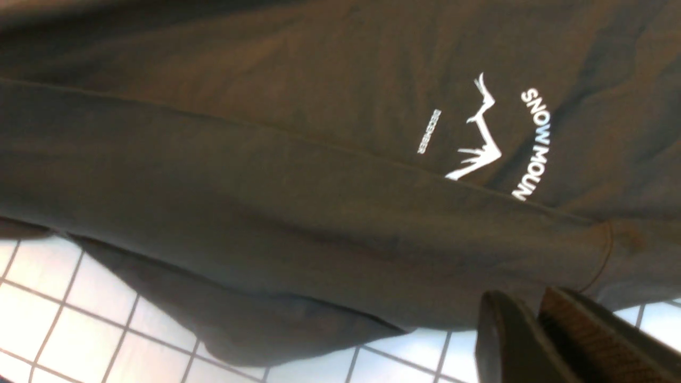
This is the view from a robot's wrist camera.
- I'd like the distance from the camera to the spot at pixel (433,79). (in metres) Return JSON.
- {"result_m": 0.31}
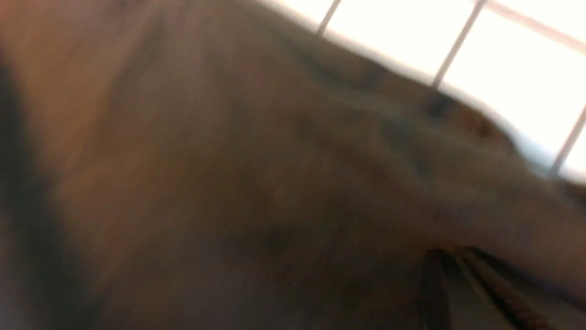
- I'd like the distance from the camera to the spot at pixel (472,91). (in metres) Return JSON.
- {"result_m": 0.14}
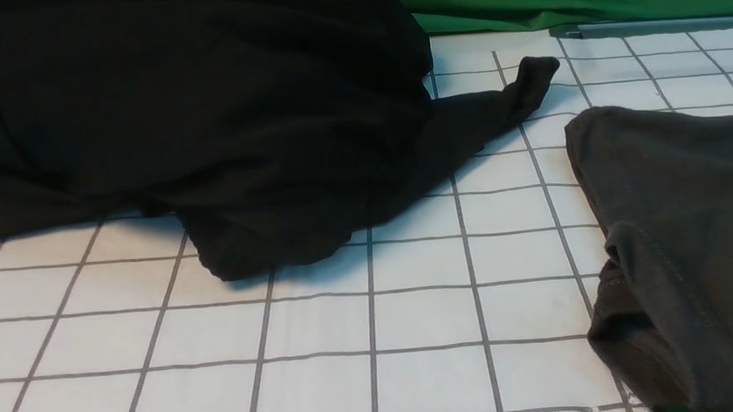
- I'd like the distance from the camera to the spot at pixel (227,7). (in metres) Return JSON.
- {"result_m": 0.41}
